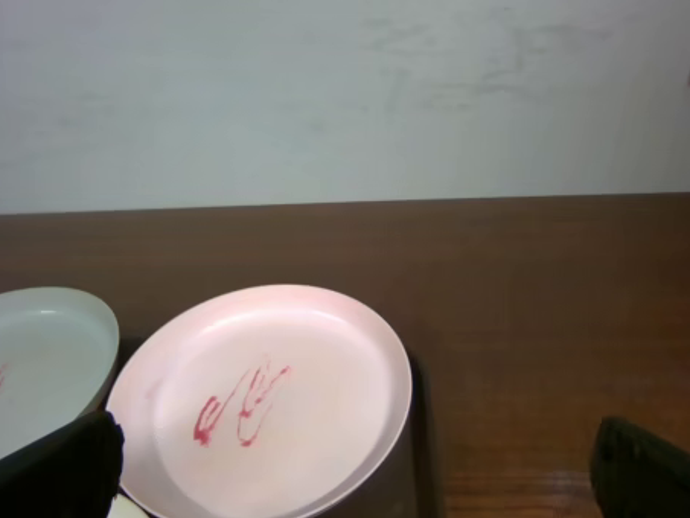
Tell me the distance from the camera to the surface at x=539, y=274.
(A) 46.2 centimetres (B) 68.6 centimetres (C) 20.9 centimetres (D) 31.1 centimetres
A
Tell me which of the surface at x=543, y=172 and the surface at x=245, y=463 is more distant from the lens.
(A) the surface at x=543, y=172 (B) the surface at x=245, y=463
A
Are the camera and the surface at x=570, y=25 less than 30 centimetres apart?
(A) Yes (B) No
B
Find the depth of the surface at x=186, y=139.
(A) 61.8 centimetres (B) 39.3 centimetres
A
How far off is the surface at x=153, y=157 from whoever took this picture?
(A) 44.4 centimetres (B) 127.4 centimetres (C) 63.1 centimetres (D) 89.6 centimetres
C
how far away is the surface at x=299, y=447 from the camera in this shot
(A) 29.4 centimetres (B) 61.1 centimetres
A
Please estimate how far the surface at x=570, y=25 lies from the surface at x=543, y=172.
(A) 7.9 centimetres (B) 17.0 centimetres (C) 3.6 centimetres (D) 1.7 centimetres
B
